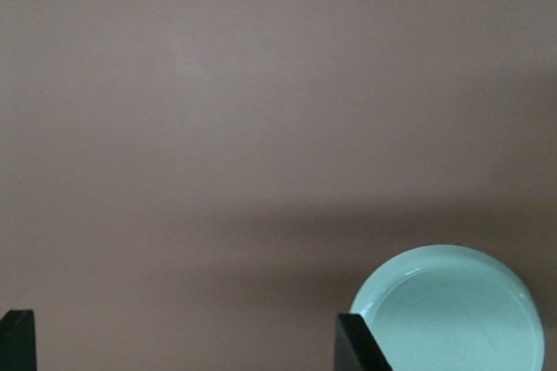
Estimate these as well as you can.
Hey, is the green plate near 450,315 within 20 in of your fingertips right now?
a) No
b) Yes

b

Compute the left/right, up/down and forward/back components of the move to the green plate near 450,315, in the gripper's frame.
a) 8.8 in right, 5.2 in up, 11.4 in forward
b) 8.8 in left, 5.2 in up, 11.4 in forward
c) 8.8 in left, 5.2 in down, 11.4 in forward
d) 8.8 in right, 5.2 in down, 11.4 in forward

d

